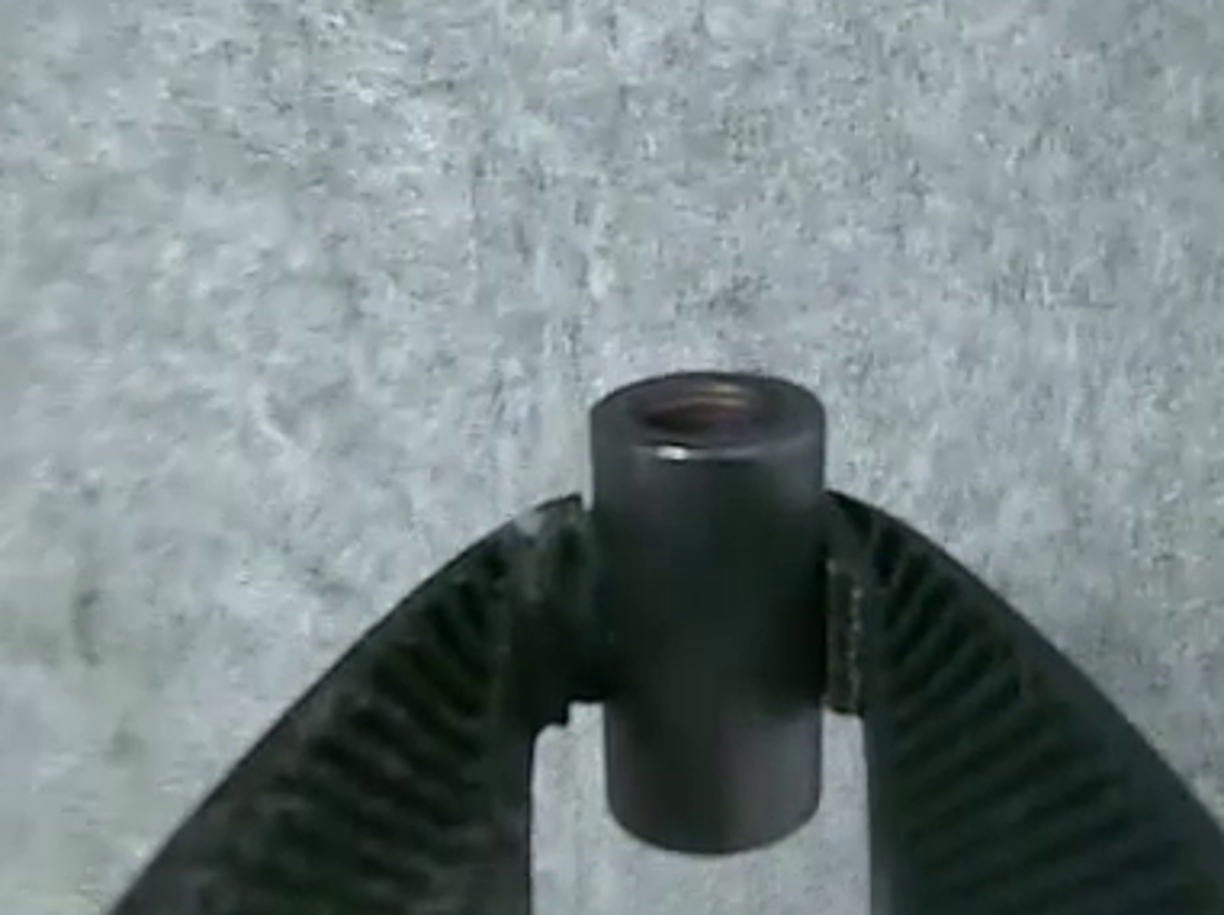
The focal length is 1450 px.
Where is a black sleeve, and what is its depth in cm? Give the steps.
Pixel: (705, 614)
Edge pixels: (711, 374), (711, 855)
Span in the image = 855 − 374 = 481 px
Actual span ≈ 4.4 cm
Depth = focal length × actual span ÷ span in the image = 1450 × 4.4 ÷ 481 = 13.3 cm
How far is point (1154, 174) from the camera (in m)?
0.224
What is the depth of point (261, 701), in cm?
22.6
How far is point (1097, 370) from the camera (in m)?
0.230
